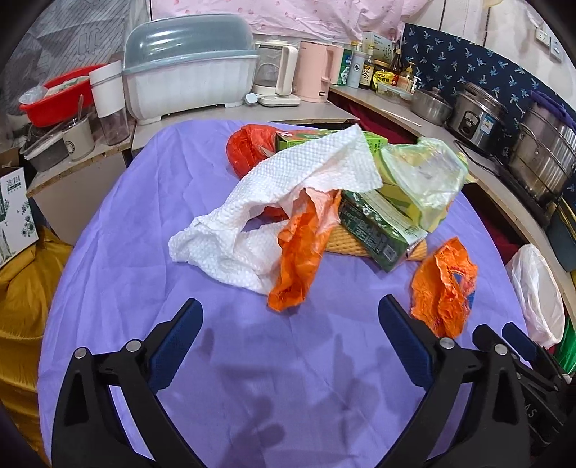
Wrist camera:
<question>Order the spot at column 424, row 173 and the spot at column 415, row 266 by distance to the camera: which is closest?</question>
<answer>The spot at column 424, row 173</answer>
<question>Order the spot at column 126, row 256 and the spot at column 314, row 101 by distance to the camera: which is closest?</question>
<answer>The spot at column 126, row 256</answer>
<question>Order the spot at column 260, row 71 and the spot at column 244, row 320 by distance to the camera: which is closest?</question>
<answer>The spot at column 244, row 320</answer>
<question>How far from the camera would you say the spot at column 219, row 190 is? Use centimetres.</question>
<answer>26.2cm</answer>
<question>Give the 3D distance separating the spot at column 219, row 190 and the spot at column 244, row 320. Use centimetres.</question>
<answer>16.4cm</answer>
